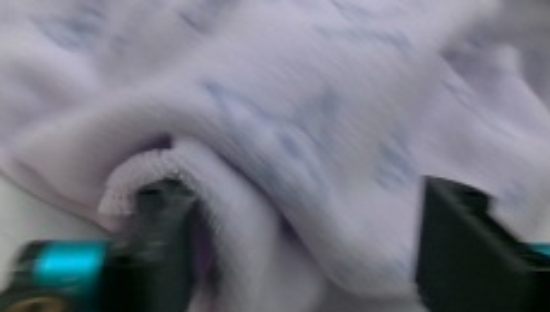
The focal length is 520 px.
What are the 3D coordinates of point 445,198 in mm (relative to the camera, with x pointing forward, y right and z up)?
(93, 30, -8)

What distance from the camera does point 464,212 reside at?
88 millimetres

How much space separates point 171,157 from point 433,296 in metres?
0.059

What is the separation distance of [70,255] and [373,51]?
10.7 cm

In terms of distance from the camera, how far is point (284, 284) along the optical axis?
13.4 cm

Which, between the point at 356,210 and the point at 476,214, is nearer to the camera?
the point at 476,214

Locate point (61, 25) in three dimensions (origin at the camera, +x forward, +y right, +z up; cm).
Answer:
(19.0, -7.8, 4.8)

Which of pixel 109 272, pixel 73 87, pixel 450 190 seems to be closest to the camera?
pixel 109 272

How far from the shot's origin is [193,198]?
9.8 cm

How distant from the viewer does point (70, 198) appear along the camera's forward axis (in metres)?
0.158

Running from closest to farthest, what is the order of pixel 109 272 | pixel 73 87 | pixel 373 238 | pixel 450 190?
pixel 109 272 → pixel 450 190 → pixel 373 238 → pixel 73 87

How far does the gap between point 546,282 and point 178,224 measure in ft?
0.182

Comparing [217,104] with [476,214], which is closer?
[476,214]

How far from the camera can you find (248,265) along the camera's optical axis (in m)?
0.105

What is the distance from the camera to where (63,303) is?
0.215 feet

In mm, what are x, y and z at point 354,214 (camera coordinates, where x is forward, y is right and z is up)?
(139, 21, -16)

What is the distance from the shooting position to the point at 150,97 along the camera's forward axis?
12.3 cm

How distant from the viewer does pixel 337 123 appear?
136 millimetres

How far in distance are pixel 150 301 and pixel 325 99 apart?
0.253 feet

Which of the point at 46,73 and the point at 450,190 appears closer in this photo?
the point at 450,190

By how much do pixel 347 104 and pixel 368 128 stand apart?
1.2 cm

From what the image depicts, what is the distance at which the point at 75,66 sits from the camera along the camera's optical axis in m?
0.180

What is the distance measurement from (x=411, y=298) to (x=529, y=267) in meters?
0.110
